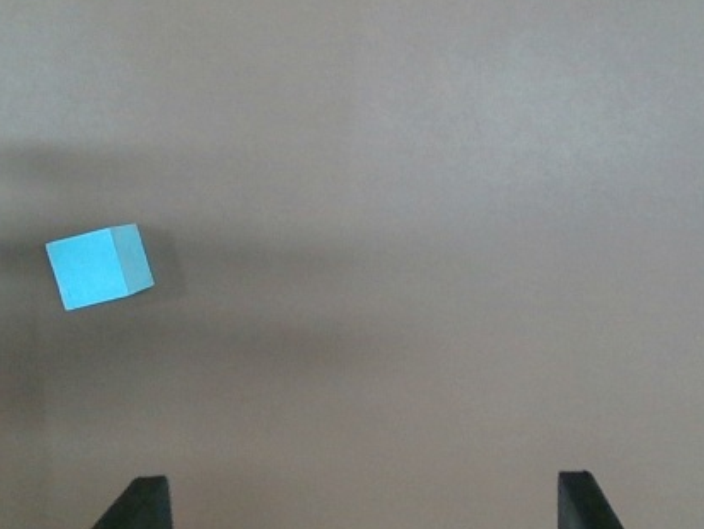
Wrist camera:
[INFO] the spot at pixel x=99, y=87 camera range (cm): 63
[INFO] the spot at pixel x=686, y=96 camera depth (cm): 57
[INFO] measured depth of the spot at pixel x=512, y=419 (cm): 63
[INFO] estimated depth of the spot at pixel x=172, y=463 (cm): 68
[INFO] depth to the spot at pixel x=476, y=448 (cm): 64
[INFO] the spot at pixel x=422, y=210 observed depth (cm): 61
